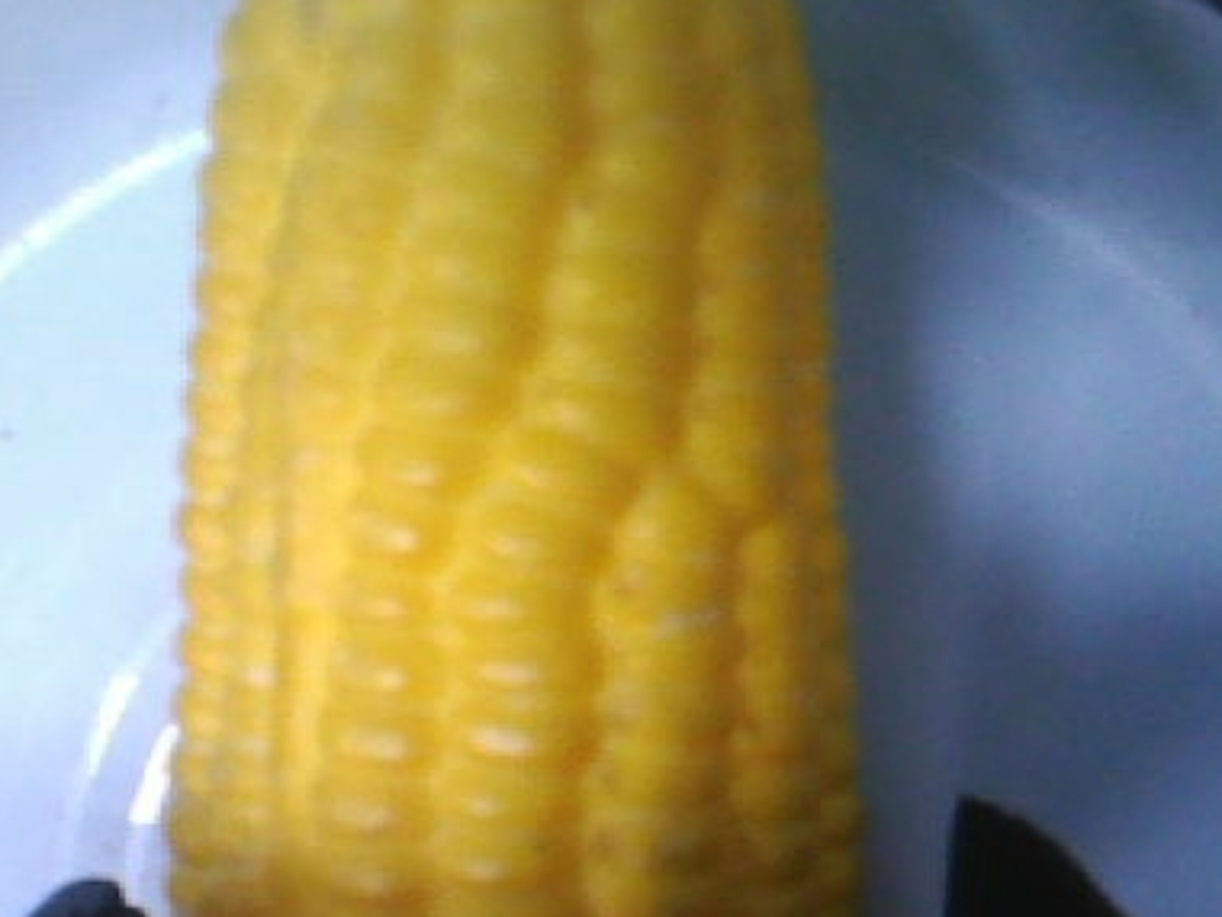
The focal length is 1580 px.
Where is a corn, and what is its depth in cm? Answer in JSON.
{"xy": [519, 789], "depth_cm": 9.2}
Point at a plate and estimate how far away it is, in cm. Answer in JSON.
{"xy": [1204, 413], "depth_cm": 12.3}
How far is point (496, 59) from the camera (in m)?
0.10
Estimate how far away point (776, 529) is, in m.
0.10
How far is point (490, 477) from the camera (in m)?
0.09
